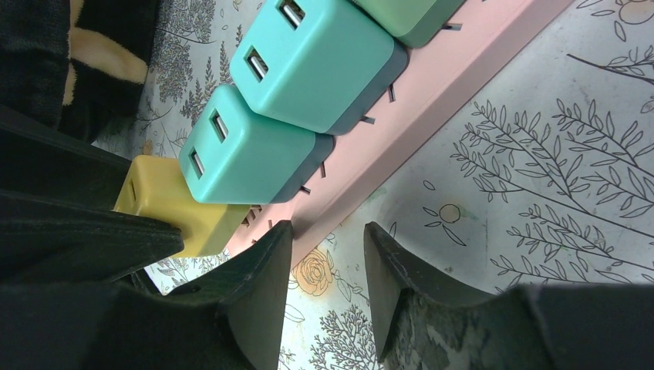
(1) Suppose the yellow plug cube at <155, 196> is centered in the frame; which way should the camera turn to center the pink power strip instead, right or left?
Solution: Right
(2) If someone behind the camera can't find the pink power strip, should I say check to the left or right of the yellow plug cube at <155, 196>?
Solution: Right
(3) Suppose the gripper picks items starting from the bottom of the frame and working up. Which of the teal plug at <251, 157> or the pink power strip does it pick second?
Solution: The pink power strip
